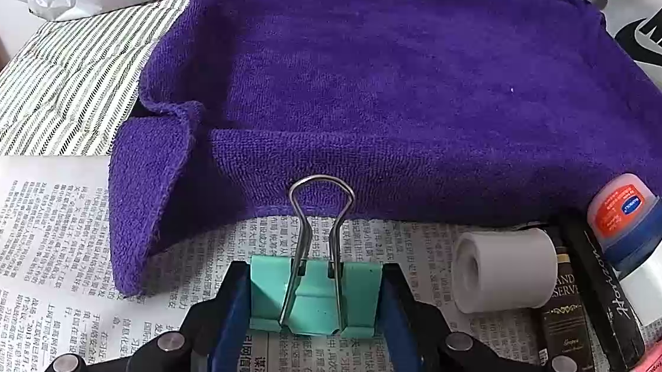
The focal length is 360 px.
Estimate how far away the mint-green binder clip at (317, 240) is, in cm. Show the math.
Actual size ≈ 5.3 cm
Endpoints: (311, 334), (322, 174)
Apparent size = √((322 - 311)² + (334 - 174)²) = 160 px
Distance = focal length × actual size / apparent size = 360 × 5.3 / 160 = 11.9 cm
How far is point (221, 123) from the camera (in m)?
0.16
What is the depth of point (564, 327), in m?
0.10
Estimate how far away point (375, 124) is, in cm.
17.0
